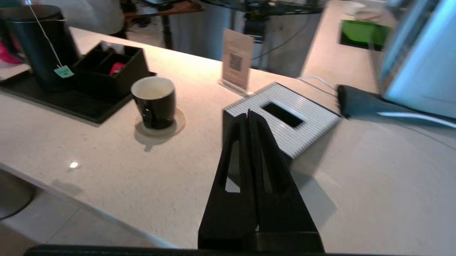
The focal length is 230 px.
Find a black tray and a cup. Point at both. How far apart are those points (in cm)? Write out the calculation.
Black tray: at (87, 107), depth ≈ 57.2 cm
Cup: at (152, 89), depth ≈ 52.9 cm
Offset across the image ≈ 18.2 cm
Depth offset = 57.2 − 52.9 = 4.3 cm
Total distance = √(offset across the image² + depth offset²) = √(18.2² + 4.3²) = 18.7 cm
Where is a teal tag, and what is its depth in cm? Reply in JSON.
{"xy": [62, 71], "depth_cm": 58.5}
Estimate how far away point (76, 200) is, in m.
0.397
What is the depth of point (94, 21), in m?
1.070
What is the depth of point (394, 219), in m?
0.384
